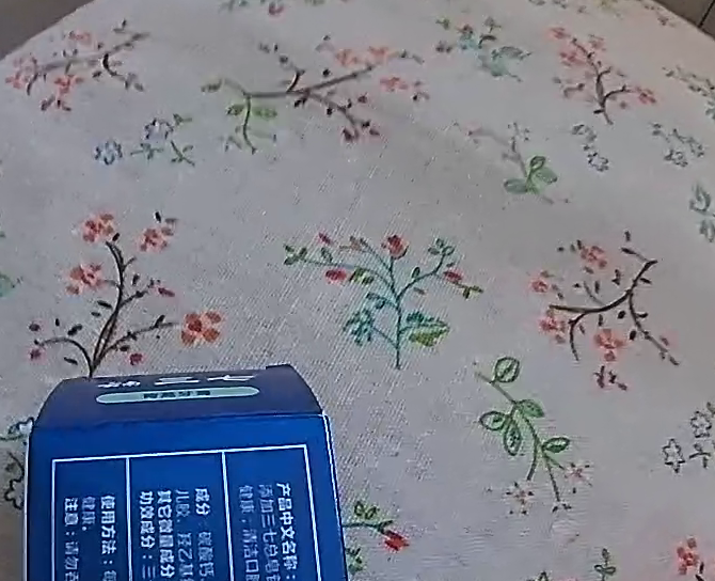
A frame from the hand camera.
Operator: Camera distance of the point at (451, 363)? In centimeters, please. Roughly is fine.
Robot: about 18 cm
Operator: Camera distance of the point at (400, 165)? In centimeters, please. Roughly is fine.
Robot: about 22 cm
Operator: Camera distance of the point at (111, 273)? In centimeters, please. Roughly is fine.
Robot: about 18 cm
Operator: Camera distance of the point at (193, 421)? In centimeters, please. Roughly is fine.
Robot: about 11 cm
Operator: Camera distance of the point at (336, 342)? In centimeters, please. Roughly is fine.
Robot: about 18 cm
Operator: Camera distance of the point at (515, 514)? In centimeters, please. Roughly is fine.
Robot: about 17 cm
